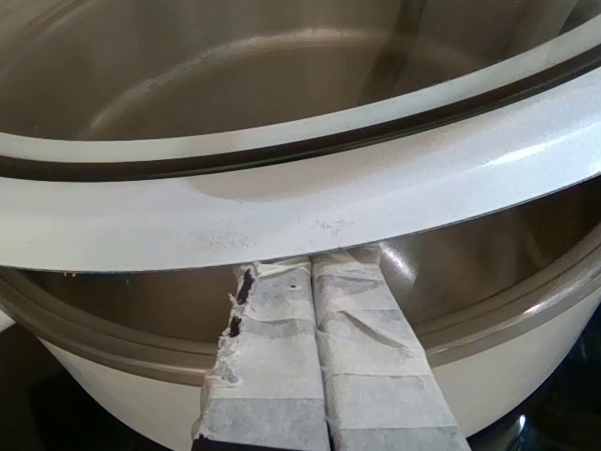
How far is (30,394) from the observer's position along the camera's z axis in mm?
278

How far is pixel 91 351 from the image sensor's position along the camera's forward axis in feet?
0.513

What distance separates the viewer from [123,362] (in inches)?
6.03

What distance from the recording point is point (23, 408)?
0.273 meters

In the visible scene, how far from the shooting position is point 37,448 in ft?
0.839

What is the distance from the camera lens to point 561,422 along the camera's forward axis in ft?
0.848
